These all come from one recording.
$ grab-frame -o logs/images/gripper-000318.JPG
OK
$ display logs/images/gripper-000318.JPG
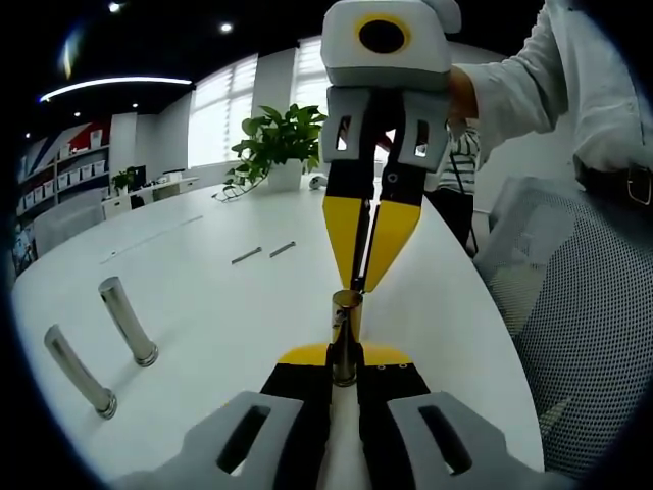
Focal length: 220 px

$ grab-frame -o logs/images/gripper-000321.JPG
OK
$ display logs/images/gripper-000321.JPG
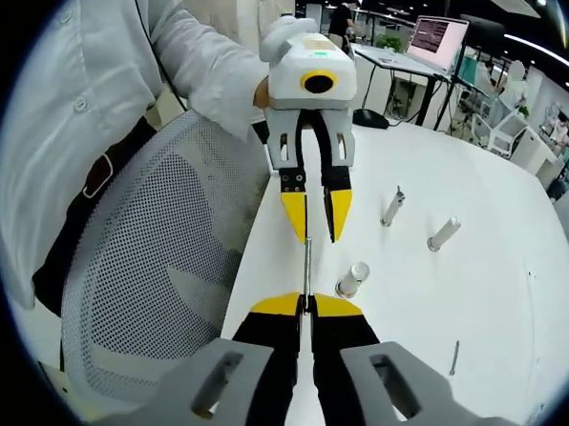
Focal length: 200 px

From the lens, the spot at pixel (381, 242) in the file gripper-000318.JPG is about 4.7 in away.
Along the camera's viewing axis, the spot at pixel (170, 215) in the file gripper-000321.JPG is 8.2 in out.
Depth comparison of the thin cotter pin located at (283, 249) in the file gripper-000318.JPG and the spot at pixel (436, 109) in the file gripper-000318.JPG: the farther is the thin cotter pin located at (283, 249) in the file gripper-000318.JPG.
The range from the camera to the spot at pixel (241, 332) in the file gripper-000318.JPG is 5.8 in.
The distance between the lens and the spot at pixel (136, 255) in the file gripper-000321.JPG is 6.7 in.
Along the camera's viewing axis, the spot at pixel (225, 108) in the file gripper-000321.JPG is 9.5 in out.
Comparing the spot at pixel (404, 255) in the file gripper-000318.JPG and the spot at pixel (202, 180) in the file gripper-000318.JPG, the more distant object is the spot at pixel (202, 180) in the file gripper-000318.JPG.
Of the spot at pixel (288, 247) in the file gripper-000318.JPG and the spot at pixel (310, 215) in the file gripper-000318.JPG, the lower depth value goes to the spot at pixel (288, 247) in the file gripper-000318.JPG.
